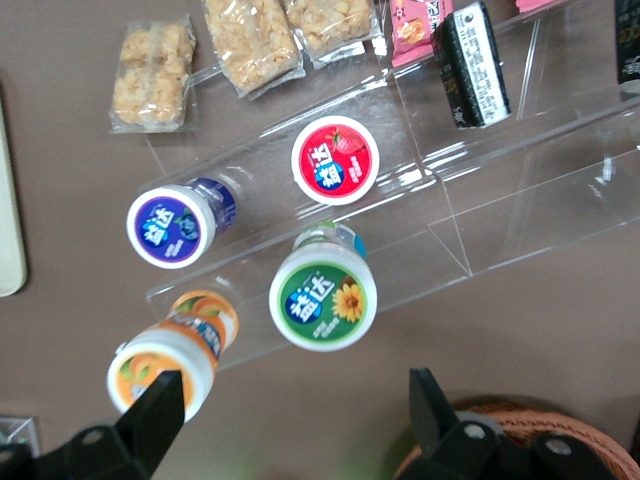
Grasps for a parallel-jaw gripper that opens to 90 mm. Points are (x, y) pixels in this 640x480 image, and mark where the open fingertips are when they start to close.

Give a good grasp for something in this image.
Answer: [[285, 135], [385, 183]]

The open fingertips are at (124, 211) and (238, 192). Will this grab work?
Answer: Yes

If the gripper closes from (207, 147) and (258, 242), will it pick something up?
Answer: No

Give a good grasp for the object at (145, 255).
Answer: [[158, 173], [210, 265]]

